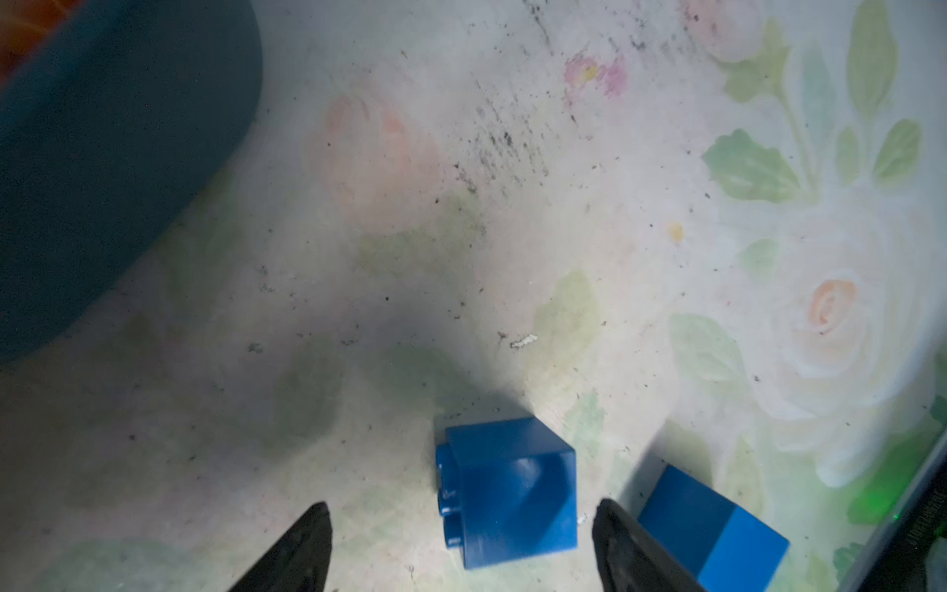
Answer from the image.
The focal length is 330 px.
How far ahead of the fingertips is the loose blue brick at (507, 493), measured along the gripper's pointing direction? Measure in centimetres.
Approx. 0.6cm.
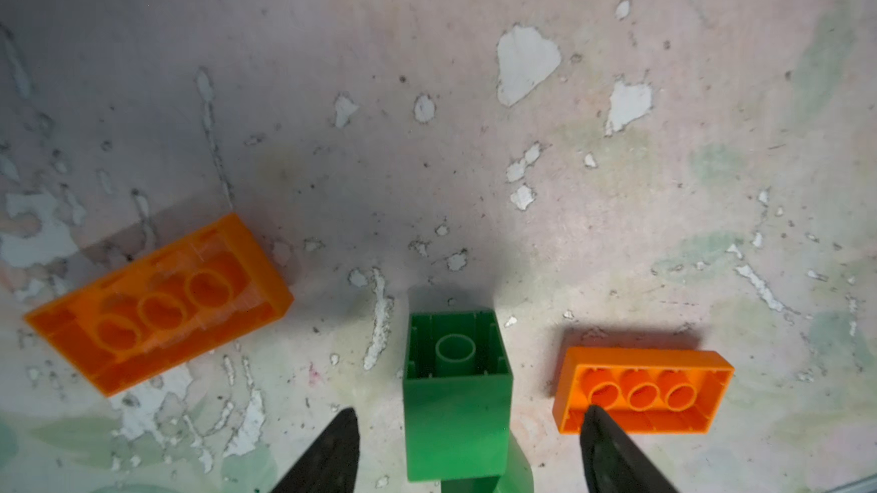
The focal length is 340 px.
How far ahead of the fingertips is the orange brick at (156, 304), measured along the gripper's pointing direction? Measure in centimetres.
Approx. 1.9cm.
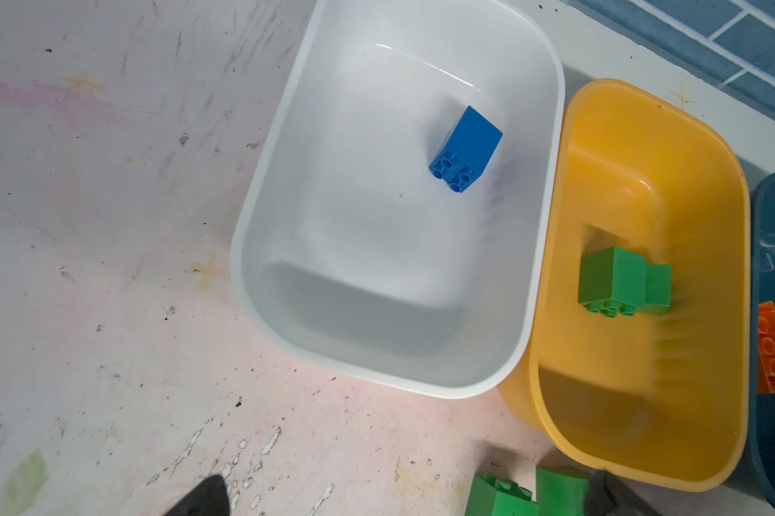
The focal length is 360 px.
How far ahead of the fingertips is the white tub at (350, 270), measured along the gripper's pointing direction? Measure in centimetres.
Approx. 15.9cm.
